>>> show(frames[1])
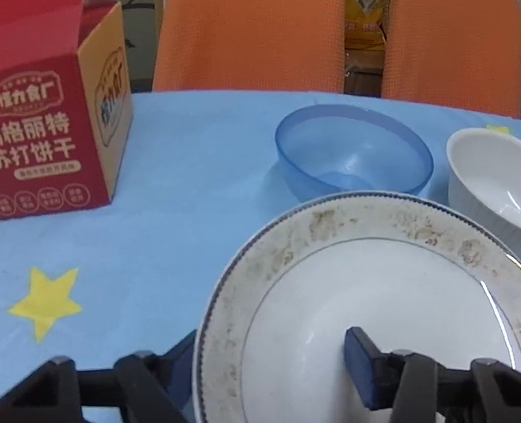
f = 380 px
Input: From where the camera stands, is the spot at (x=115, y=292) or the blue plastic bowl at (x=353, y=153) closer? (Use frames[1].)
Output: That would be the spot at (x=115, y=292).
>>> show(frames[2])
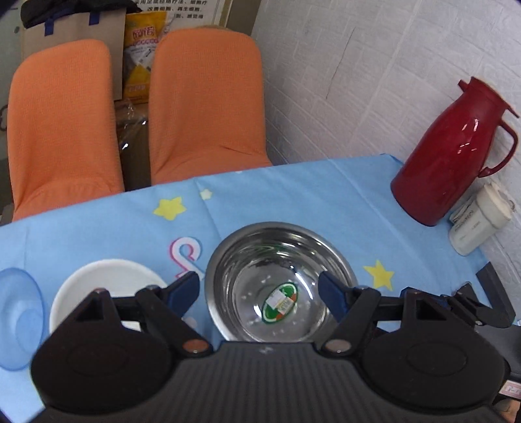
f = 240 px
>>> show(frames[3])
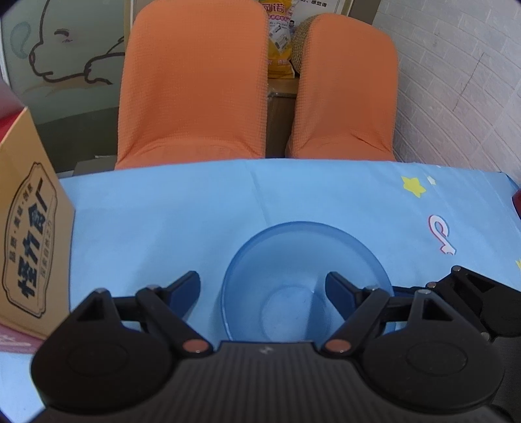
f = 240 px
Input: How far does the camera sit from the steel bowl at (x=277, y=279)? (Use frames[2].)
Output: That's 9.2 in.
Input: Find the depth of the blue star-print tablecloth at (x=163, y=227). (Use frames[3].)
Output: The blue star-print tablecloth at (x=163, y=227) sits about 6.8 in away.
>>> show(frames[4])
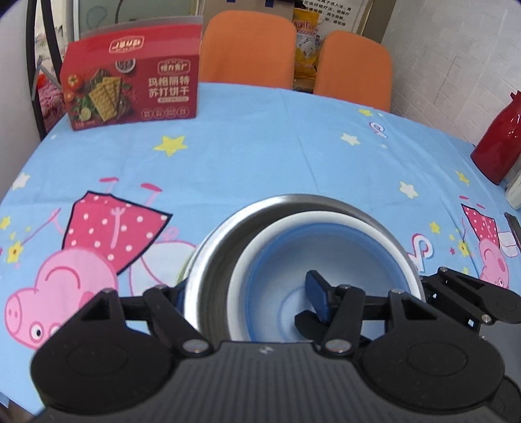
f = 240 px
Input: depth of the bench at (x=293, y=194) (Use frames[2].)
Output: I'd say 13.6 in.
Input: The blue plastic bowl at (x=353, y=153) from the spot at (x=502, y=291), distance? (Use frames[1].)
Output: Straight line: 6.0 in.
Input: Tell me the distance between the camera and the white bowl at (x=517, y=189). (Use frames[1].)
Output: That's 9.8 in.
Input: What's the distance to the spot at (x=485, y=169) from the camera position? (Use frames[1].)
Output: Looks like 10.0 in.
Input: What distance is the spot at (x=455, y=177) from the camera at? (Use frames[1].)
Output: I'd estimate 8.1 in.
